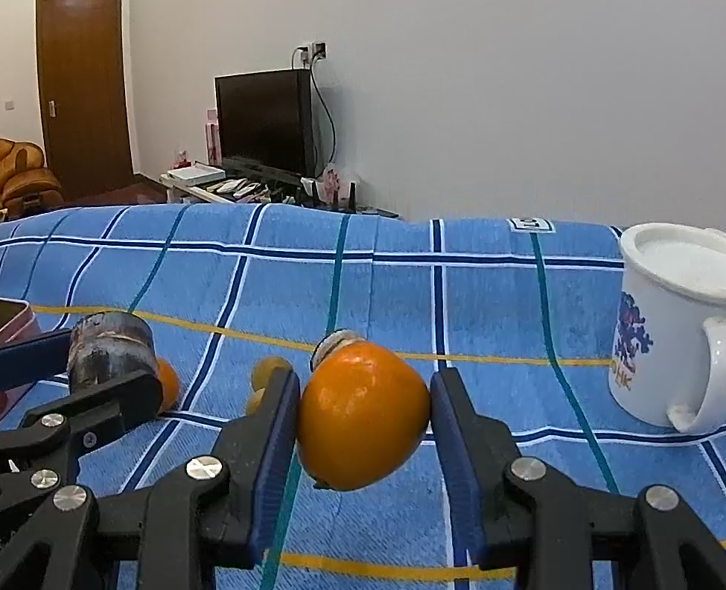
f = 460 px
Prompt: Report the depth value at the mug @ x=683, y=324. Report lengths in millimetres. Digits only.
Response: 187

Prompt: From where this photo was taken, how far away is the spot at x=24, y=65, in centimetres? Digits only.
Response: 287.3

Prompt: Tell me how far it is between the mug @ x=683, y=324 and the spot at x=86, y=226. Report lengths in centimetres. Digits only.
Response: 49.2

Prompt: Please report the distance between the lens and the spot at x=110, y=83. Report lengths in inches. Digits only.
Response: 138.4

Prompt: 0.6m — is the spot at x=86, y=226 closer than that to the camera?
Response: Yep

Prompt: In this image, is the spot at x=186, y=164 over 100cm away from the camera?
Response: Yep

